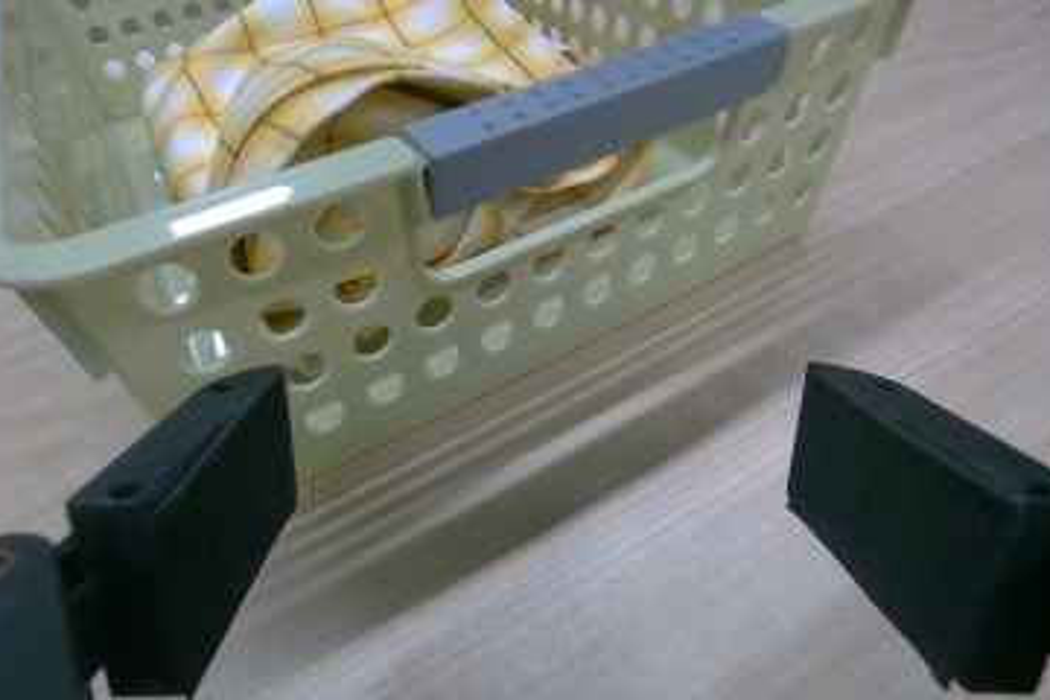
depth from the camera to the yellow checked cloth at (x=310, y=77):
0.159 m
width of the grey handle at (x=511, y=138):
0.016 m
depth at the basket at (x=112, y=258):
0.085 m
